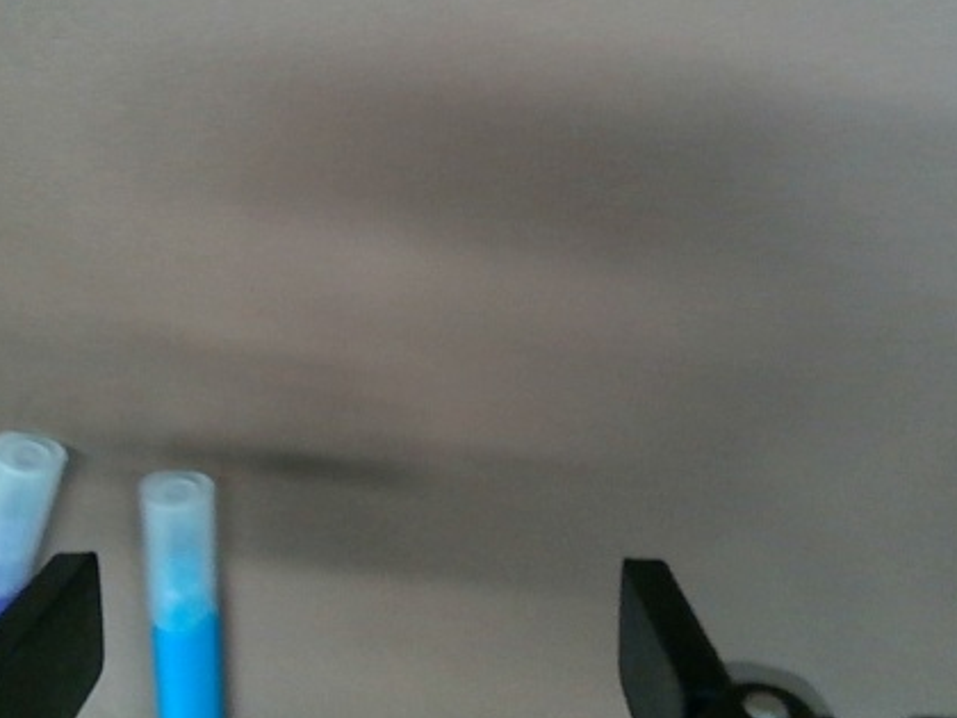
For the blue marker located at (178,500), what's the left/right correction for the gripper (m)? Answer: left by 0.046 metres
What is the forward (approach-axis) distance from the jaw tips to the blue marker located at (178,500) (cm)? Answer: 3.7 centimetres
